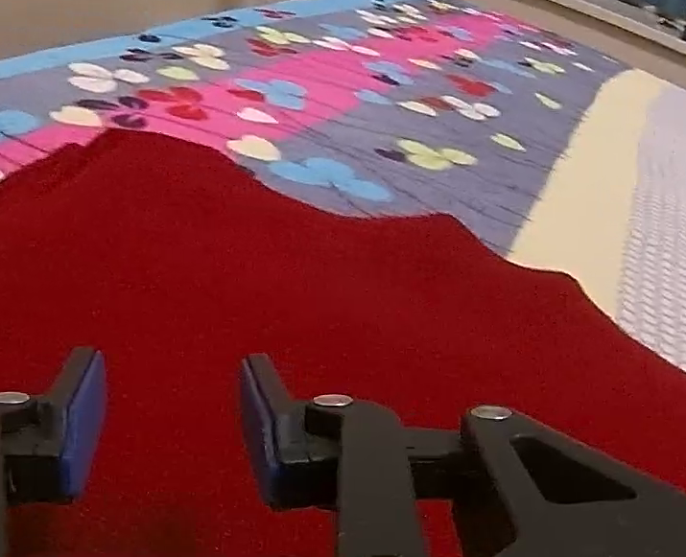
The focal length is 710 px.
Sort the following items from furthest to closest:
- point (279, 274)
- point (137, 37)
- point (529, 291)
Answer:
point (137, 37) → point (529, 291) → point (279, 274)

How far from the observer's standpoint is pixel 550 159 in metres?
0.715

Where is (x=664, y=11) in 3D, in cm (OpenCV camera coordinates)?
(119.4, -88.3, 226.4)

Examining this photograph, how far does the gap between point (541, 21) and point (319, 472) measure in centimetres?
203.5

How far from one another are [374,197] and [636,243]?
249 mm

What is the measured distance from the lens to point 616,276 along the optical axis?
1.734 ft

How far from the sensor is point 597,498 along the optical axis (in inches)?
3.21

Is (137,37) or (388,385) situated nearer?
(388,385)

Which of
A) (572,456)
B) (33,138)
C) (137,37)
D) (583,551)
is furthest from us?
(137,37)

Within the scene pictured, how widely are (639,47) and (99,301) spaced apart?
76.21 inches

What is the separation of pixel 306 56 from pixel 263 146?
28.9cm

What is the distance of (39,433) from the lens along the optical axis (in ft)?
0.301

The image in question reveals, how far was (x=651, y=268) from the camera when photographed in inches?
22.10

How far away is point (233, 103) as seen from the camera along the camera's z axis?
2.016 ft

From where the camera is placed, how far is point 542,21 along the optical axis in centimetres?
190.4

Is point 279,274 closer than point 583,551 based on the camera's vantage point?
No

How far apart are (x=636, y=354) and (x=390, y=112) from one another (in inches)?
15.70

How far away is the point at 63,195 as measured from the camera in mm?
336

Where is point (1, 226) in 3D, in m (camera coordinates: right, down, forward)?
(-0.156, -0.022, 0.303)

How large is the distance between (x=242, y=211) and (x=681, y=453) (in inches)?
10.52

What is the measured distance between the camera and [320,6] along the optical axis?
106.7 centimetres

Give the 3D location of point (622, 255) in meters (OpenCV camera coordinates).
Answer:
(0.233, -0.013, 0.566)

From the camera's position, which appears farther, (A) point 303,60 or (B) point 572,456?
(A) point 303,60
